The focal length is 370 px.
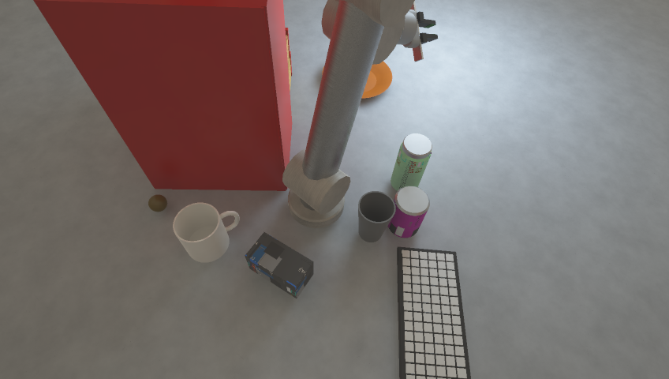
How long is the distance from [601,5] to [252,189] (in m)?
1.545

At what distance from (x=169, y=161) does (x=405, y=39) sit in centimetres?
55.5

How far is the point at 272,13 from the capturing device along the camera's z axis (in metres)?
0.588

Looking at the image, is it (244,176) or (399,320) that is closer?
(399,320)

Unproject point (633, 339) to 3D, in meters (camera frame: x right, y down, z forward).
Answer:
(0.600, 0.299, 0.742)

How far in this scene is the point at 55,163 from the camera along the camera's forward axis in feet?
3.020

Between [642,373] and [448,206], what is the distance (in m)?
0.480

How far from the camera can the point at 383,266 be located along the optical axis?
0.806m

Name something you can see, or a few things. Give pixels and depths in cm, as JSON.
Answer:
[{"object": "jar", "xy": [411, 161], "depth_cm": 80.6}, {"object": "keyboard", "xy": [430, 316], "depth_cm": 73.3}, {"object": "can", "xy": [409, 211], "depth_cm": 75.8}, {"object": "cup", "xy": [375, 212], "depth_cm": 83.0}]

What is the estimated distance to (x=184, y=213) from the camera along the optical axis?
0.761 metres

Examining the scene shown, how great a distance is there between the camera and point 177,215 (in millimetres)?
744

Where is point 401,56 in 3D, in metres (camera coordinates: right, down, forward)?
(0.222, -0.437, 1.219)

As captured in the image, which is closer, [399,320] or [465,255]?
[399,320]

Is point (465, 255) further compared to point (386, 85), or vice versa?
point (386, 85)

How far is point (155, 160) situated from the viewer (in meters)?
0.801

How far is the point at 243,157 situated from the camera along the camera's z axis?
79.5cm

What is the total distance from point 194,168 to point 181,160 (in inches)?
1.37

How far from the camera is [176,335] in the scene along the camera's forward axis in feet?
2.329
